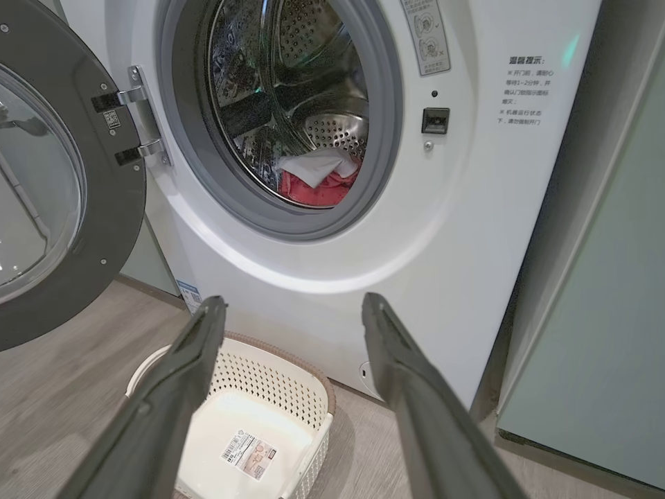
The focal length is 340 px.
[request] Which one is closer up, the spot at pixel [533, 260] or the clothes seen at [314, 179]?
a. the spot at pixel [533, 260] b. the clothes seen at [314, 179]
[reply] a
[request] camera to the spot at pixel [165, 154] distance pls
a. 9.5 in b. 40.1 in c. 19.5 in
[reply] c
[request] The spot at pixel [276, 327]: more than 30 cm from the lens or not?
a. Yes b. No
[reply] a
